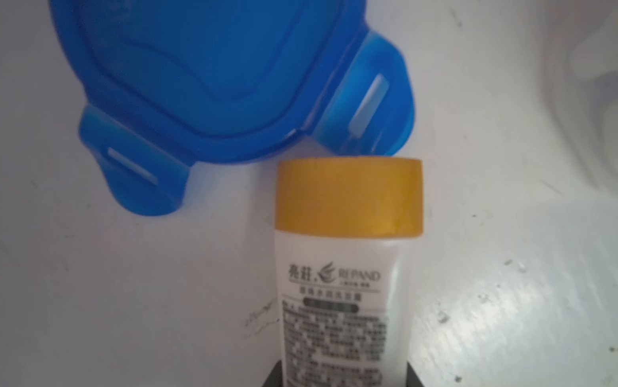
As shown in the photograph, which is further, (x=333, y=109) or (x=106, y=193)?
(x=106, y=193)

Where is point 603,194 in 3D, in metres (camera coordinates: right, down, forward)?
(0.095, 0.000, 0.078)

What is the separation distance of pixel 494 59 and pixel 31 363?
0.188 m

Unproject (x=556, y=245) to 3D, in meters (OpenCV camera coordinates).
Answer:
(0.082, 0.016, 0.081)

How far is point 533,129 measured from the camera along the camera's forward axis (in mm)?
80

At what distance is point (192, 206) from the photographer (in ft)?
0.309

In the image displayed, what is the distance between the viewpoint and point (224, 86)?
0.274 feet

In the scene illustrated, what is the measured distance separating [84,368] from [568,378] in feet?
0.581

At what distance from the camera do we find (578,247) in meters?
0.080

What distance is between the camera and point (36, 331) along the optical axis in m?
0.103

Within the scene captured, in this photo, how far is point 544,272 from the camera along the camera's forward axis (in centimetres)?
8.2

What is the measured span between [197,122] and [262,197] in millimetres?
28

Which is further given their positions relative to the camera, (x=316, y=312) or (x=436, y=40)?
(x=436, y=40)

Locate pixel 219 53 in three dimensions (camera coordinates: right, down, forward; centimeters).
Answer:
(-2.5, -3.7, 8.3)

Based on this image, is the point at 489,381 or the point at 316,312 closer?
the point at 316,312

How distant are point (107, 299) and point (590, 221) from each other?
0.168 m

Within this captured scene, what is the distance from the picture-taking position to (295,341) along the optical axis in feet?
0.215

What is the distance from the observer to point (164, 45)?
8.5 cm

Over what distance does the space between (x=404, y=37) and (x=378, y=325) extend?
0.078 metres

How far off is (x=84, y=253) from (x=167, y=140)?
0.052m

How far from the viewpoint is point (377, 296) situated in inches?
2.32
